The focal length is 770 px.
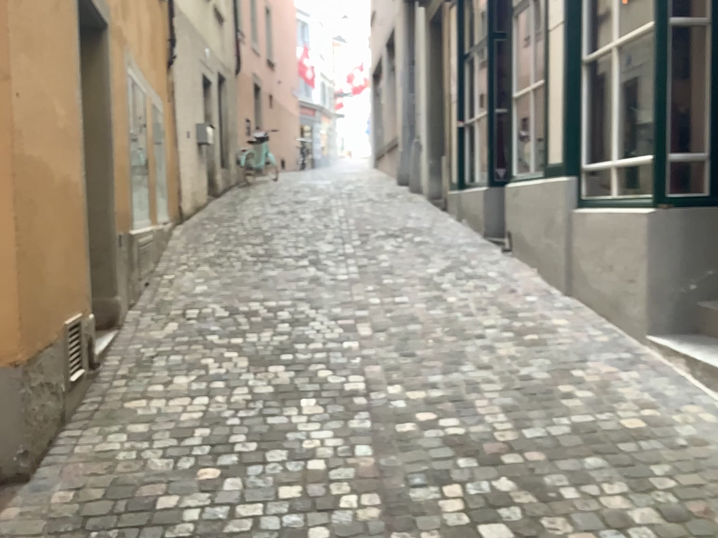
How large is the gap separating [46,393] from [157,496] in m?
0.67

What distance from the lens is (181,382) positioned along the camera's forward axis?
13.1ft

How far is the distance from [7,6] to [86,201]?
3.99ft

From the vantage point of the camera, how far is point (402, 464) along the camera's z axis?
299cm

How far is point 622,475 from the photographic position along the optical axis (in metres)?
2.81

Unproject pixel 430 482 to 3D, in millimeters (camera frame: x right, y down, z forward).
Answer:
(267, 793, 2845)

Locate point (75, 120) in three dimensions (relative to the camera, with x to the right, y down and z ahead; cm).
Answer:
(-135, -71, 369)

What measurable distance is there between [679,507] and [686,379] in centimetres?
127

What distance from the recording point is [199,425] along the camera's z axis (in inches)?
135

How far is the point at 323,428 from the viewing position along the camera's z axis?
11.0ft

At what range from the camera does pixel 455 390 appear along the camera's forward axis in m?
3.74

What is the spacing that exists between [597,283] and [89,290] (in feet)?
10.1

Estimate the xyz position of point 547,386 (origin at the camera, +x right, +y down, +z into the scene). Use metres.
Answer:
(0.92, 0.57, 3.71)

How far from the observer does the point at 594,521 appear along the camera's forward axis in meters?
2.53

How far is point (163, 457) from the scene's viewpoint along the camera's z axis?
313 centimetres

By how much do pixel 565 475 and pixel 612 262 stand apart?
7.01 ft

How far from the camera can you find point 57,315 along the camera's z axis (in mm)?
3266
